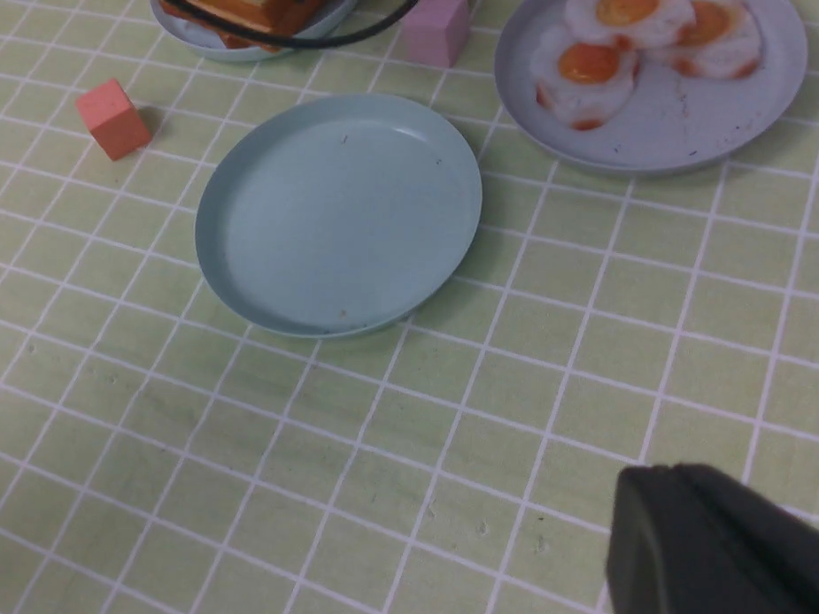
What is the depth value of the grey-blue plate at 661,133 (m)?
0.495 meters

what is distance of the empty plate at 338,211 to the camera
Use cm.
52.9 centimeters

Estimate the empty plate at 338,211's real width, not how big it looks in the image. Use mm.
187 millimeters

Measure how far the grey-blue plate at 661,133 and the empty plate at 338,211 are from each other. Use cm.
20.6 centimeters

